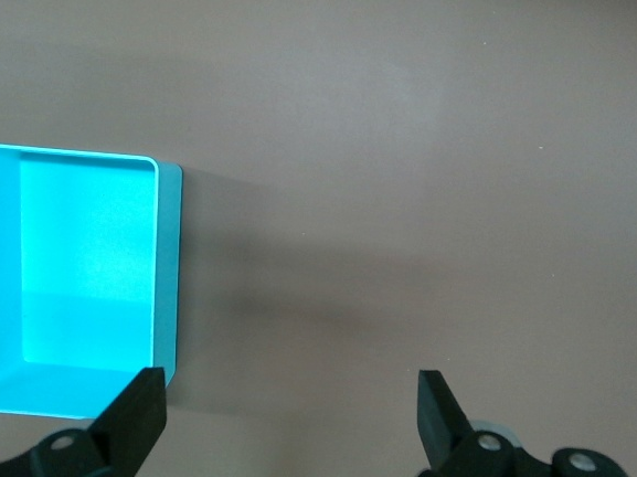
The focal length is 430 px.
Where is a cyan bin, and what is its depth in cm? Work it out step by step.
Position in the image: (72, 231)
Edge pixels: (64, 416), (73, 152)
Size in pixels = sqrt((73 - 64)^2 + (416 - 152)^2) = 264 px
Actual size ≈ 33.4 cm
Distance from the camera = focal length * actual size / size in pixels = 430 * 33.4 / 264 = 54.4 cm
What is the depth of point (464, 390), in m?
0.604
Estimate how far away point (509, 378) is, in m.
0.600
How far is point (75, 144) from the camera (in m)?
0.572
